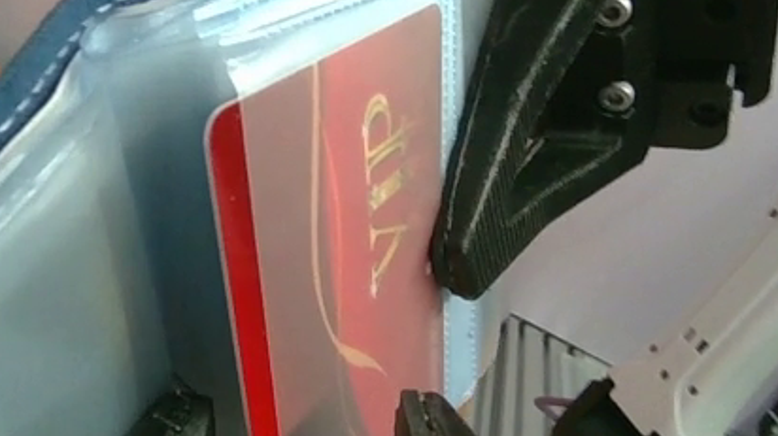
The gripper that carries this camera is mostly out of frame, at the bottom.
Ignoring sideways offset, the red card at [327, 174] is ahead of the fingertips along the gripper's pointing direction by 0.7 cm.
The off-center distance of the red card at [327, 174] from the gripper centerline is 0.3 cm right.
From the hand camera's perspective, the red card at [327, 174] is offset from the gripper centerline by 3.3 cm up.
